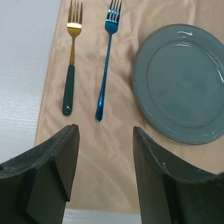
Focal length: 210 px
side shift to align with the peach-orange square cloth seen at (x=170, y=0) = 0.12 meters to the right
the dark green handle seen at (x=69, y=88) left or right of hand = Left
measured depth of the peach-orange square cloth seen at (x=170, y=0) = 0.42 meters
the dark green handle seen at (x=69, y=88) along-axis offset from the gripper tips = 0.15 meters
